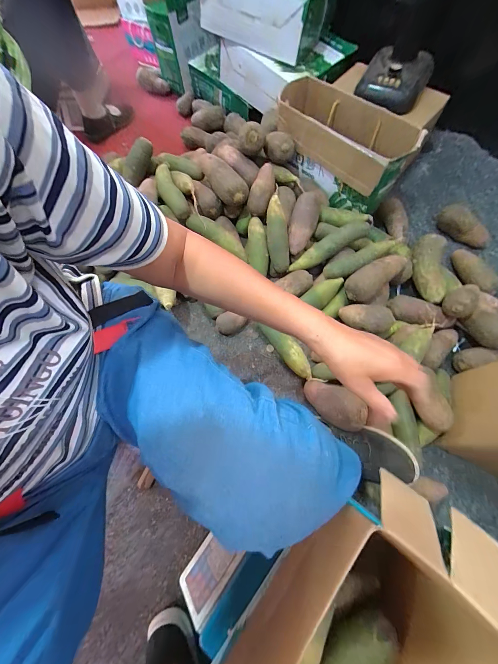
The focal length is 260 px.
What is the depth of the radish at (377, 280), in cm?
67.1
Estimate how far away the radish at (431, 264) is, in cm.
71.6
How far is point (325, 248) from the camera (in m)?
0.716
